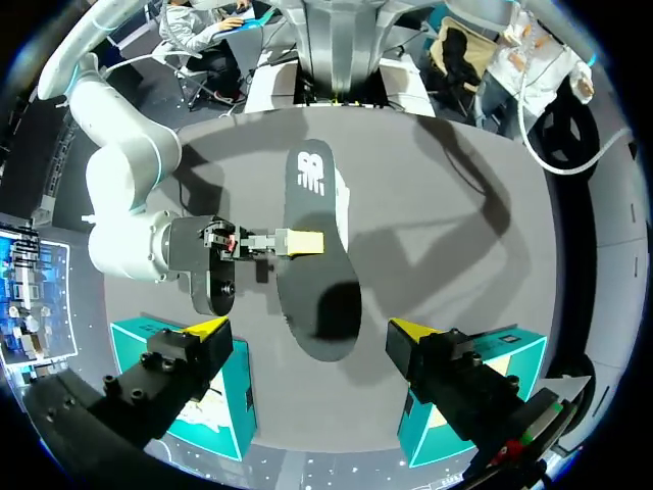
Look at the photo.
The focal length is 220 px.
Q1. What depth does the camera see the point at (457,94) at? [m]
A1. 1.22 m.

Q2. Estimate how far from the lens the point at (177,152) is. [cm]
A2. 29 cm.

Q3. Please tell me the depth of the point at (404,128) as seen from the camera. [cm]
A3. 49 cm.

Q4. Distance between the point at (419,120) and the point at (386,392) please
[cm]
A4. 72 cm.

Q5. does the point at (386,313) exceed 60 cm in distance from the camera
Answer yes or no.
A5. No.

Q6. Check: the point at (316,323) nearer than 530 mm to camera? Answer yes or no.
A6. Yes.

